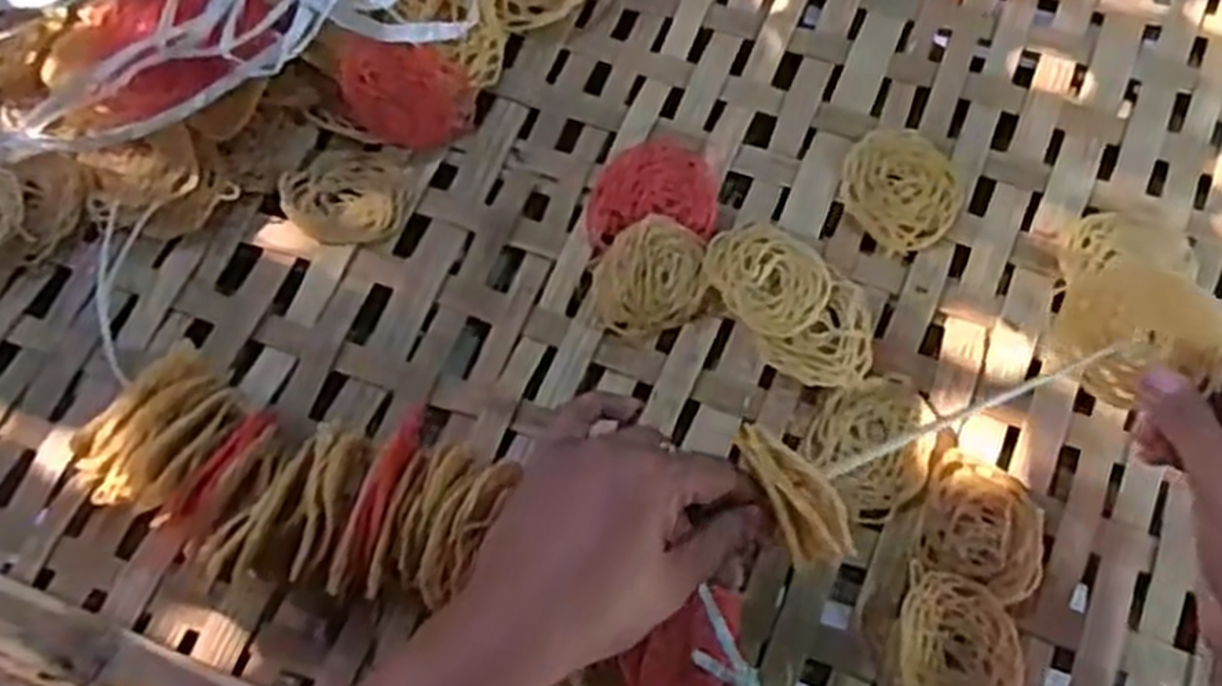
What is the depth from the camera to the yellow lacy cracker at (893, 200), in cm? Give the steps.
Opposite edges: (900, 129), (901, 256)
Real size parallel to the image plane ≈ 6.6 cm
Size in pixels = √((901 - 900)² + (256 - 129)²) = 127 px
Focal length ≈ 1060 px
Distance = focal length × real size / size in pixels = 1060 × 6.6 / 127 = 55.1 cm
